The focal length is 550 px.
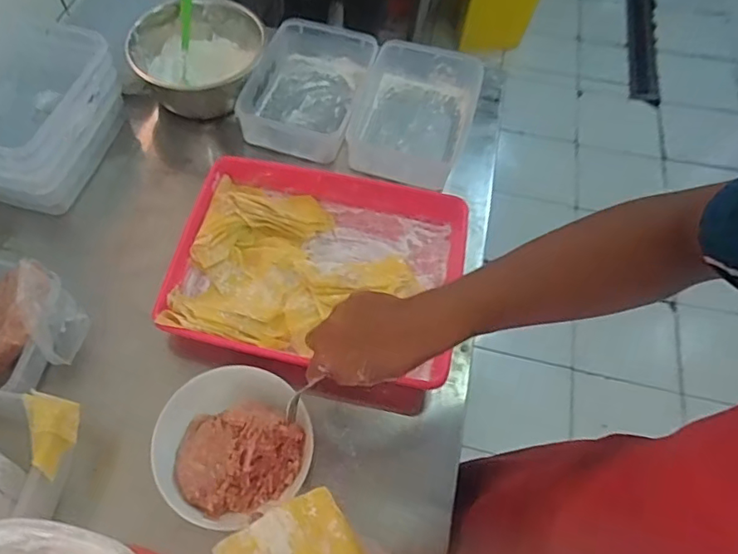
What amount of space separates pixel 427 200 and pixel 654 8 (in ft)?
7.250

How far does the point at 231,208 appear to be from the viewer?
74.2cm

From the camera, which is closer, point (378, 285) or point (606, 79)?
point (378, 285)

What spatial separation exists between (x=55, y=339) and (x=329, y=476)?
1.154 feet

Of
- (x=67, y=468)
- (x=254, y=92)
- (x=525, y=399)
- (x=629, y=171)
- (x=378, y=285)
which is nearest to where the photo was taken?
(x=67, y=468)

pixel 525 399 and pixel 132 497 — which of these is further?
pixel 525 399

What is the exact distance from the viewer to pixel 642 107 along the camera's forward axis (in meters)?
2.191

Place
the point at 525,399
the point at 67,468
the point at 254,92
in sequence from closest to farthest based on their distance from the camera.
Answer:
1. the point at 67,468
2. the point at 254,92
3. the point at 525,399

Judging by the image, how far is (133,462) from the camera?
603mm

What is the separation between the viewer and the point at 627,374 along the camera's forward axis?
1.612 m

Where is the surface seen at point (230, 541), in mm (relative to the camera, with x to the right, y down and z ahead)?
(-120, 229, 460)

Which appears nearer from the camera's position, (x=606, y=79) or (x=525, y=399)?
(x=525, y=399)

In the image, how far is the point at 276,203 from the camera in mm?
754

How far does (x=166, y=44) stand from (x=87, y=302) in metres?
0.462

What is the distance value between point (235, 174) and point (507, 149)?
1.448 metres

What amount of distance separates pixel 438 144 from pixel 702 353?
112.1cm

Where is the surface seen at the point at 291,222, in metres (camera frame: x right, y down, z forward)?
(-0.108, -0.075, 0.753)

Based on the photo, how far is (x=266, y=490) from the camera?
0.578 m

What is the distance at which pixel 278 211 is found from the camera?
29.50 inches

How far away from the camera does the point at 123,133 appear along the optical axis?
2.915ft

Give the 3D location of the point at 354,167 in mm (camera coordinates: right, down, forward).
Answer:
(-25, -165, 836)

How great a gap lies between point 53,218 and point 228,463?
45.1 centimetres

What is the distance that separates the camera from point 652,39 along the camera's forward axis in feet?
7.695
